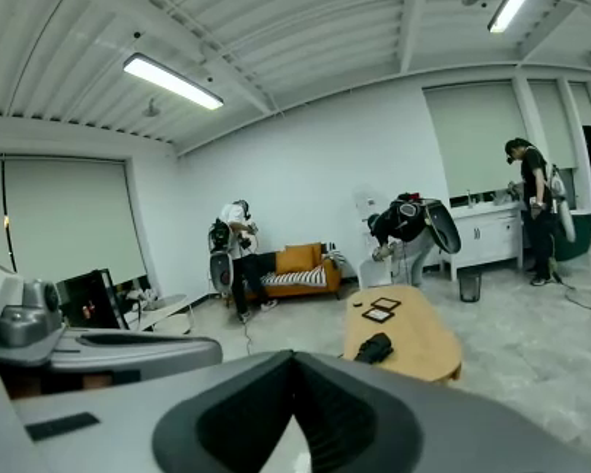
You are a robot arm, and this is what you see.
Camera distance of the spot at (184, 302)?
2.622 m.
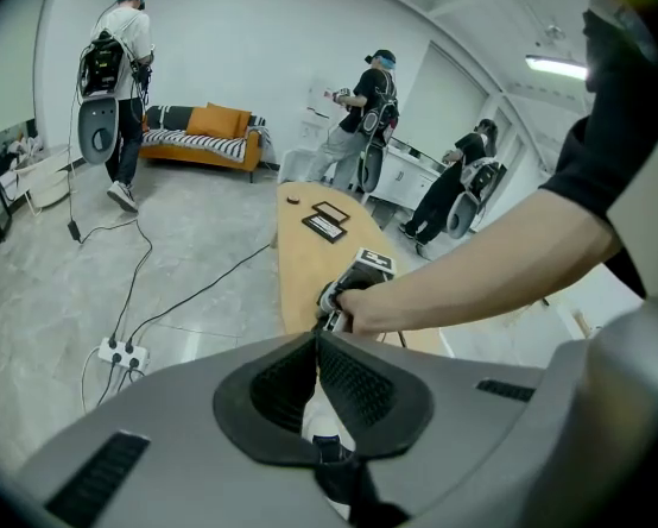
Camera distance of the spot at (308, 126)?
1.568 m.
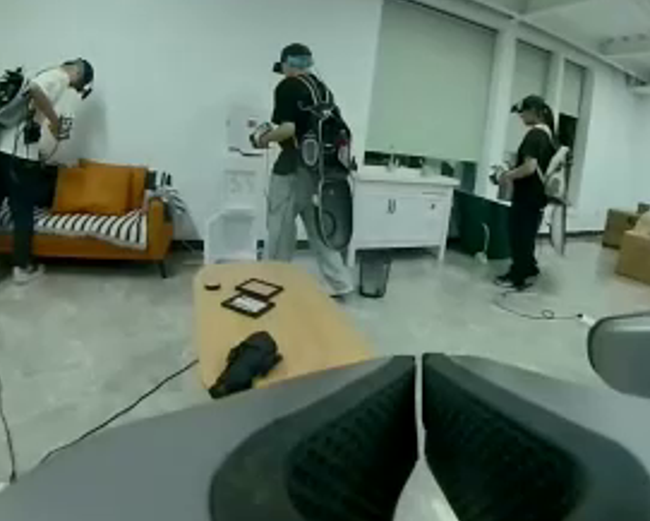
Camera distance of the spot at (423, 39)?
3.026 m.
